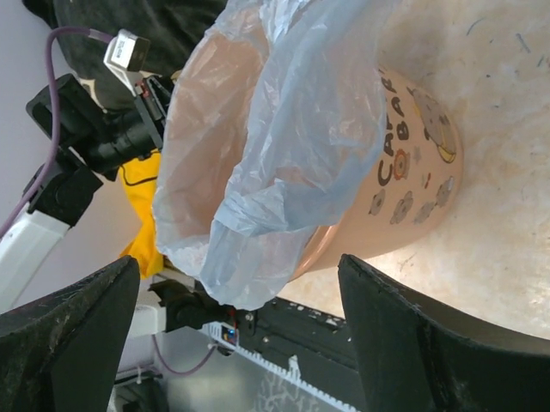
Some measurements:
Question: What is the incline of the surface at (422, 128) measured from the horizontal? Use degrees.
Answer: 89

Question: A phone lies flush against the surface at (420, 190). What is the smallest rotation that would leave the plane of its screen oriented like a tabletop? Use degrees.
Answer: 88

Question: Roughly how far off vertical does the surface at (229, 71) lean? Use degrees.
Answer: 10

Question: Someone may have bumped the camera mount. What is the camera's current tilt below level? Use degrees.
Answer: 45

